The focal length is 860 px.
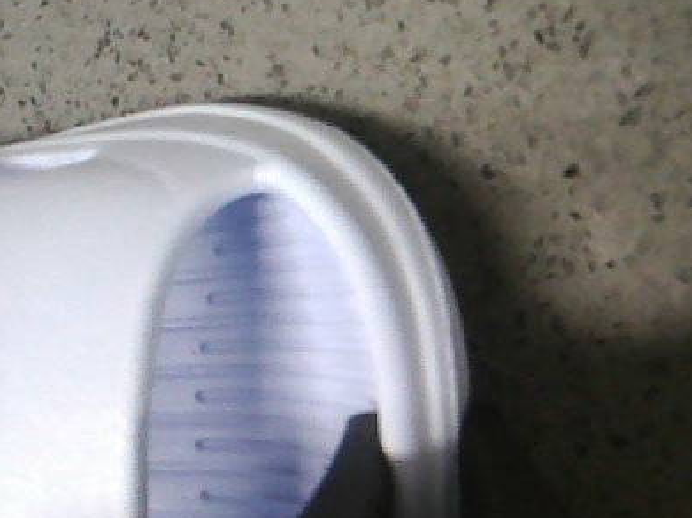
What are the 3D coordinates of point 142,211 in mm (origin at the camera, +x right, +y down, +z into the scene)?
(-31, -7, 138)

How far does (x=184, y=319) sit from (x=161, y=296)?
20 millimetres

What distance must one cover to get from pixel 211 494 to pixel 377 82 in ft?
0.247

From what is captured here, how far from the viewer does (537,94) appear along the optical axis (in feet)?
0.439

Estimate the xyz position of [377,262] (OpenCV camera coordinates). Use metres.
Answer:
(0.004, 0.000, 0.111)

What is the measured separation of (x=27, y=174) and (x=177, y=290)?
0.112ft

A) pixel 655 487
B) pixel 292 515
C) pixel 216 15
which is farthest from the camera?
pixel 216 15

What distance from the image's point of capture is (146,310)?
0.129m

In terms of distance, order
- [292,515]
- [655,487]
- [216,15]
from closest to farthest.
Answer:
[655,487] → [292,515] → [216,15]

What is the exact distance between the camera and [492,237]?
137 mm

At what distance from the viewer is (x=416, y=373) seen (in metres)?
0.105

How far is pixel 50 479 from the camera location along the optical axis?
129 millimetres

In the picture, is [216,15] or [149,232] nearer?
[149,232]

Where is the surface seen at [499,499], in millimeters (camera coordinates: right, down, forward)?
(16, 24, 88)

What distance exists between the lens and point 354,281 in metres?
0.111

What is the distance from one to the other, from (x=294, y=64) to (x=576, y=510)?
91 millimetres

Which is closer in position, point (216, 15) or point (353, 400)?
point (353, 400)

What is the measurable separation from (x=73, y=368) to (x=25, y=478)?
0.056ft

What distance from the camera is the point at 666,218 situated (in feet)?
0.401

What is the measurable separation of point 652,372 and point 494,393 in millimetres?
25

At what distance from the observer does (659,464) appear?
0.122m

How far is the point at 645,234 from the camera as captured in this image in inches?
4.88

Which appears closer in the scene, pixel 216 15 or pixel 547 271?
pixel 547 271
